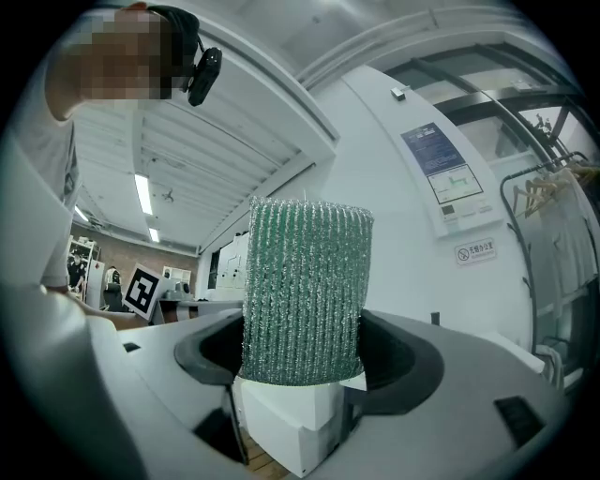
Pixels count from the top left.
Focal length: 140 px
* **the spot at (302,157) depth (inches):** 61
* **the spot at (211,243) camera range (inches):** 135
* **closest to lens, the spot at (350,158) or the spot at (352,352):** spot at (352,352)
